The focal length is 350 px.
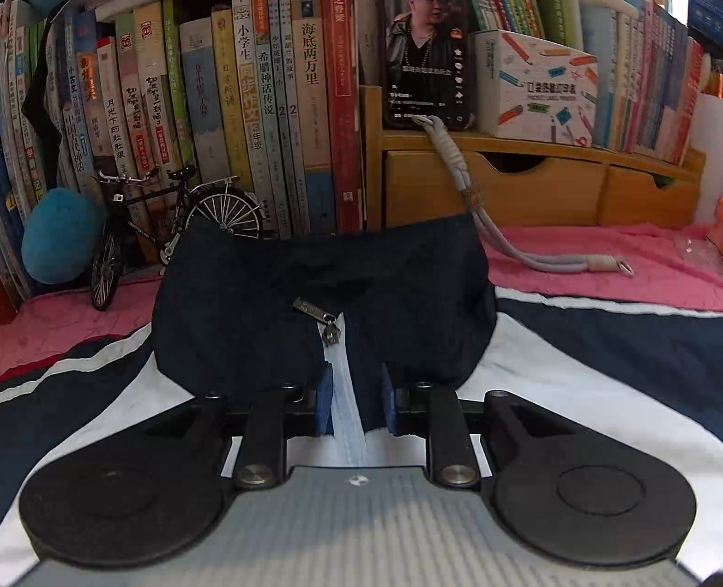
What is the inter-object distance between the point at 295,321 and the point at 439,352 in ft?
0.268

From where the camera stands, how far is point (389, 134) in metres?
0.235

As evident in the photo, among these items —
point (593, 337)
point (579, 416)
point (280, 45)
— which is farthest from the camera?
point (280, 45)

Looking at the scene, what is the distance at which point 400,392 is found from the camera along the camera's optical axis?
0.350 ft

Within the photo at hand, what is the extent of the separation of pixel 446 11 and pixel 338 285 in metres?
0.248

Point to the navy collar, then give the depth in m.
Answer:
(322, 296), 0.206 m

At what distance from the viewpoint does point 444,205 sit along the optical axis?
0.253 m

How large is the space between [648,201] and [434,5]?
31.9 cm

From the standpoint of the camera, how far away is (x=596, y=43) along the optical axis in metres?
0.224

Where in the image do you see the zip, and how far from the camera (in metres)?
[347,407], 0.150 metres

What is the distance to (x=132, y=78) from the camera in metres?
0.184

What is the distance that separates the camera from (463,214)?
18.0cm

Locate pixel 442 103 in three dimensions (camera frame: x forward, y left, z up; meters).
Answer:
(0.248, -0.067, 0.156)

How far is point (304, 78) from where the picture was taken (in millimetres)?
222

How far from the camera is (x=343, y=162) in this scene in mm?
244

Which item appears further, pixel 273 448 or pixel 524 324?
pixel 524 324

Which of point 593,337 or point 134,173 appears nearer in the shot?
point 593,337

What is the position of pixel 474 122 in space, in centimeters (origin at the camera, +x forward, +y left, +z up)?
(25.9, -9.7, 14.6)

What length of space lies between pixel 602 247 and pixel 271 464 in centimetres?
33.0
